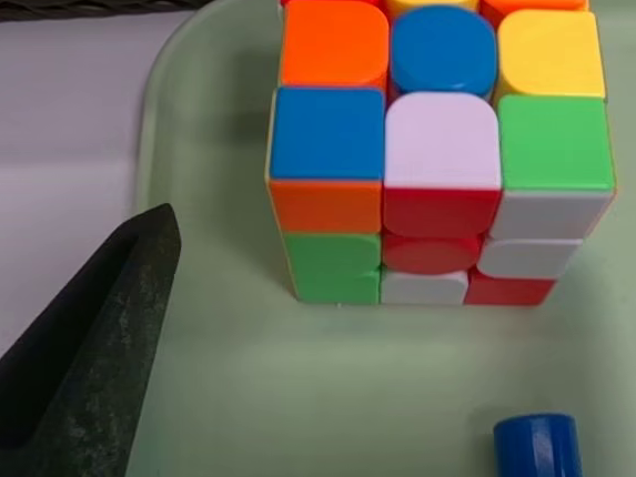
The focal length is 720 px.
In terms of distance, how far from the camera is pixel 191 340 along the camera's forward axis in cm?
16.1

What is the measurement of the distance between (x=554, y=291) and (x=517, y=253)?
0.114 ft

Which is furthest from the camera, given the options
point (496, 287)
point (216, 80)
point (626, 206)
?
point (216, 80)

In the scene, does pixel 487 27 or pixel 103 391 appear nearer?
pixel 103 391

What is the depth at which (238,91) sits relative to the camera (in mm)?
190

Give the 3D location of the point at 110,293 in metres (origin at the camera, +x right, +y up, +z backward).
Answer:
(-0.028, -0.008, -0.101)

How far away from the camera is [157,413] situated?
15.5 cm

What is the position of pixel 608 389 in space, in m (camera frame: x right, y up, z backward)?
(0.063, -0.033, -0.149)

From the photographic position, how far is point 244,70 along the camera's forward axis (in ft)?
0.631

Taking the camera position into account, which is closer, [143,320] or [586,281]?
[143,320]

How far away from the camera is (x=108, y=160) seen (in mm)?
187

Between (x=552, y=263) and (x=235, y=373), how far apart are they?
2.80 inches

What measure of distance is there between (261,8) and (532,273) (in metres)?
0.102

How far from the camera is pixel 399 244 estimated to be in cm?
13.1

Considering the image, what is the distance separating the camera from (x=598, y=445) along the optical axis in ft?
0.473

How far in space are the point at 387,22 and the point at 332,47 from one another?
0.011 meters

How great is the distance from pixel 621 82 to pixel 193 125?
112 mm

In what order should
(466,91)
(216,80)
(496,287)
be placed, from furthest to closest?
(216,80) → (496,287) → (466,91)

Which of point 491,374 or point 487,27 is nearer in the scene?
point 487,27

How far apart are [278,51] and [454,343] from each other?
0.301ft

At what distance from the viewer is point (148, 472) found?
0.489 ft

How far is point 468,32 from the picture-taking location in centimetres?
12.3

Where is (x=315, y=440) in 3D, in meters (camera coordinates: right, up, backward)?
(0.000, -0.042, -0.150)
